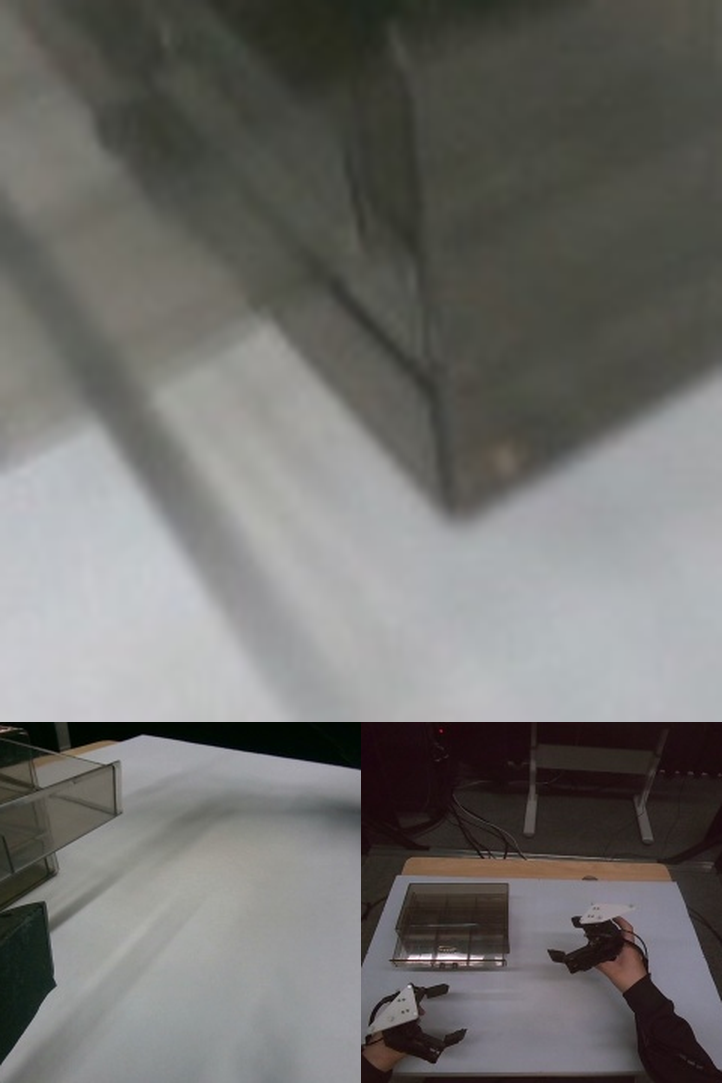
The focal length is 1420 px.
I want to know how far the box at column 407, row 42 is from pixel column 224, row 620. approx 11.8 centimeters
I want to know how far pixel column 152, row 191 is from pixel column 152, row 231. approx 0.6 centimeters
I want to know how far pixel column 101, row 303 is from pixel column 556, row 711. approx 10.6 centimeters
